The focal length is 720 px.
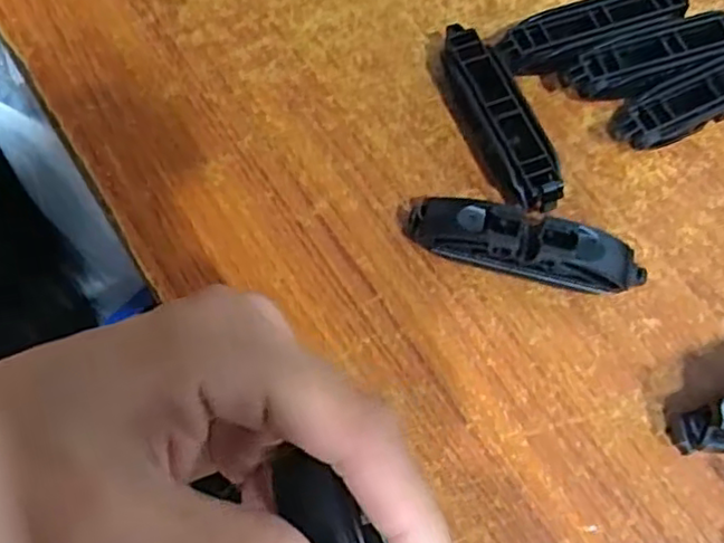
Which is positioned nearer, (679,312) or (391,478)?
(391,478)

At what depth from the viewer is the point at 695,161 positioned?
27.2 cm

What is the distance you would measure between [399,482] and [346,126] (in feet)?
0.555

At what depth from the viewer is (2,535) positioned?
0.132 m

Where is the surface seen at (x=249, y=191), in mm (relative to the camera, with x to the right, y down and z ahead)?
(-42, -30, 266)

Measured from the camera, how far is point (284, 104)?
28.0 cm

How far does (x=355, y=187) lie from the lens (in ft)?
0.873

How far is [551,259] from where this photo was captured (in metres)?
0.239

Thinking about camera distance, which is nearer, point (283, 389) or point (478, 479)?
point (283, 389)

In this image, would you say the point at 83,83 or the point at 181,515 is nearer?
the point at 181,515

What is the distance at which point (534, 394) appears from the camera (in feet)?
0.775

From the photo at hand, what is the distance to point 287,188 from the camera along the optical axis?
0.266m

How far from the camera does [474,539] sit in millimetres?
219

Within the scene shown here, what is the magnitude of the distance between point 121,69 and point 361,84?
0.096 meters

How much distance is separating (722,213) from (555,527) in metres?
0.131

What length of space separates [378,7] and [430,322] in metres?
0.139

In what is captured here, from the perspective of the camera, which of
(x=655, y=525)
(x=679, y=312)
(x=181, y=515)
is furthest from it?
(x=679, y=312)

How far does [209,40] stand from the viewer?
0.960ft

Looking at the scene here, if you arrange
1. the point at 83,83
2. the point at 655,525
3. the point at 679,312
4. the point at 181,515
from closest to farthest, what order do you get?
the point at 181,515
the point at 655,525
the point at 679,312
the point at 83,83

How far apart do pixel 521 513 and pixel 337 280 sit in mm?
97

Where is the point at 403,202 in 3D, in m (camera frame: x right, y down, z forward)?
(0.015, -0.025, 0.264)

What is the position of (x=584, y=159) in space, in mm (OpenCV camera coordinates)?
(85, -43, 272)

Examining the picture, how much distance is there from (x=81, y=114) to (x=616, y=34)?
0.208 metres
